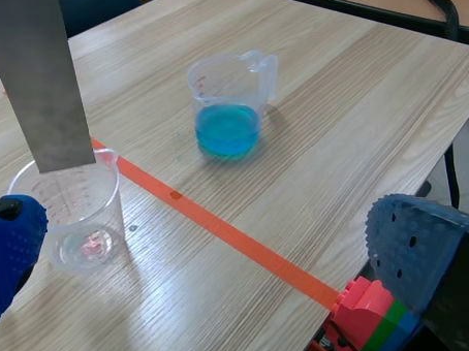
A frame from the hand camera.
Input: I need the length of the blue-liquid cup near [231, 85]. Measure in m.
Output: 0.115
Input: What gripper opening do I need for the blue-liquid cup near [231, 85] (m)?
Output: 0.080
Input: Which one is deeper in the image, the blue-liquid cup near [231, 85] or the strip near [287, 270]?
Output: blue-liquid cup
